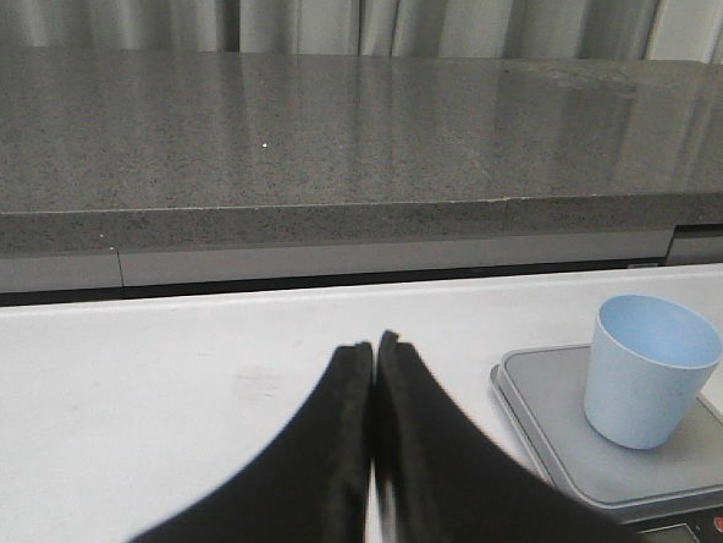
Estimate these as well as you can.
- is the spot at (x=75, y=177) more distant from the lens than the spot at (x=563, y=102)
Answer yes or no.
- No
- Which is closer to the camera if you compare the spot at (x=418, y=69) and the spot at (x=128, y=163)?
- The spot at (x=128, y=163)
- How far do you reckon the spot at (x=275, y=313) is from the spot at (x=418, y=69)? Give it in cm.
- 64.1 centimetres
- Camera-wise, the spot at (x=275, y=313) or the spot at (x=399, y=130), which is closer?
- The spot at (x=275, y=313)
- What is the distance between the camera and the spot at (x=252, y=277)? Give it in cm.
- 59.7 centimetres
